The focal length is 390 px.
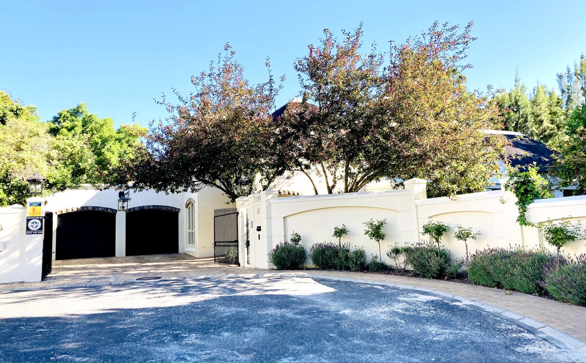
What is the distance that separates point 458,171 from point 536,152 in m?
12.1

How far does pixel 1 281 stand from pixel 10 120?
31.8 feet

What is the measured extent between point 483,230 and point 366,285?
124 inches

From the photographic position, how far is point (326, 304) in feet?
23.3

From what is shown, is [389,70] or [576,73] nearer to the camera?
[389,70]

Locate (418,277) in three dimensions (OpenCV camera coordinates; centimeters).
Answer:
(320, 246, 994)

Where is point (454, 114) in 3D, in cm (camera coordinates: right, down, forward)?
(487, -202, 1171)

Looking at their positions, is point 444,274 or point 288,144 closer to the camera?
point 444,274

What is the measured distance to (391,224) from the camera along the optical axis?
11383 mm

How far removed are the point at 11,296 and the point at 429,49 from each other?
43.1ft

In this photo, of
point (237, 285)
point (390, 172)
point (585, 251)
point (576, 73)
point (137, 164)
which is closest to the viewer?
point (585, 251)

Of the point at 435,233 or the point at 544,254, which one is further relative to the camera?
the point at 435,233

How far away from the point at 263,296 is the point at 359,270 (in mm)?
4205

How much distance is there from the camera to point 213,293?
336 inches

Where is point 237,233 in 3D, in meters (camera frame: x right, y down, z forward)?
(-2.08, 1.92, 14.41)

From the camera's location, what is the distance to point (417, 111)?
1101 cm

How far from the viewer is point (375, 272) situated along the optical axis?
36.2 ft

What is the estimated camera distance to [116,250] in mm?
20891

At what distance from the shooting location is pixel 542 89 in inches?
1148

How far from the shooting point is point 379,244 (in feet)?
37.9

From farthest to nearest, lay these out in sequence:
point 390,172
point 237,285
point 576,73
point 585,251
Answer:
point 576,73, point 390,172, point 237,285, point 585,251

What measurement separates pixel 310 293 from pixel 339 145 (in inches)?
199

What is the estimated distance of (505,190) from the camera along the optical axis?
8711mm
